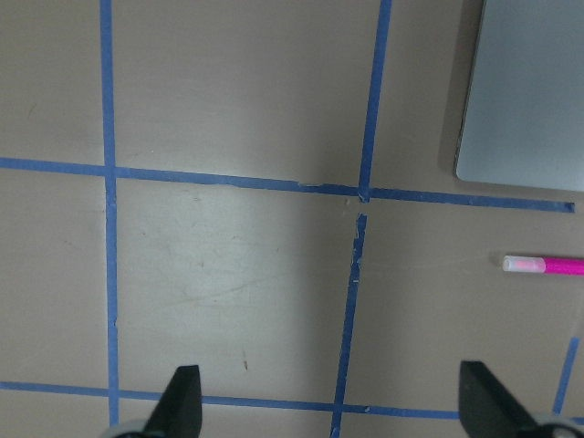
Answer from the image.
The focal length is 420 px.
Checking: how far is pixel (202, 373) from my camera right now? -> approximately 44.9 cm
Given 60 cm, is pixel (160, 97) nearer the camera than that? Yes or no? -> yes
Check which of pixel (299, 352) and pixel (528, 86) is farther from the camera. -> pixel (299, 352)
